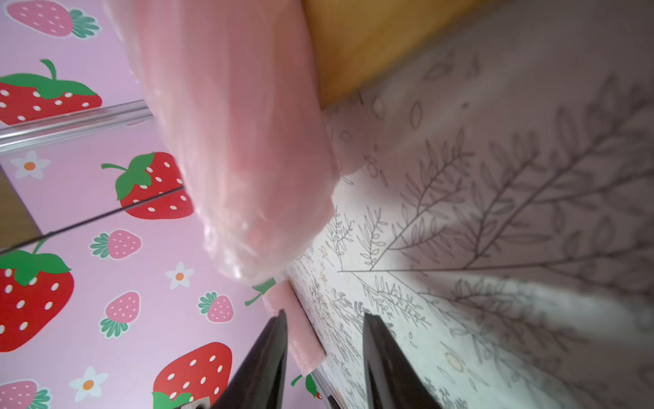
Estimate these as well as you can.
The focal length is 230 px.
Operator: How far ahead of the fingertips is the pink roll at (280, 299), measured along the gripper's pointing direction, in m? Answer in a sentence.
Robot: The fingertips would draw level with the pink roll at (280, 299) after a forward move of 0.206 m.
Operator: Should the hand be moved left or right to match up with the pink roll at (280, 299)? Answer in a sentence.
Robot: In this image, the pink roll at (280, 299) sits on the gripper's left.
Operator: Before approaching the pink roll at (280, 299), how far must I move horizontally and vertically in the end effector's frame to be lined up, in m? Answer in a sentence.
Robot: In gripper coordinates, pointing the fingers straight at the pink roll at (280, 299) calls for a shift of 0.072 m to the left and 0.215 m down.
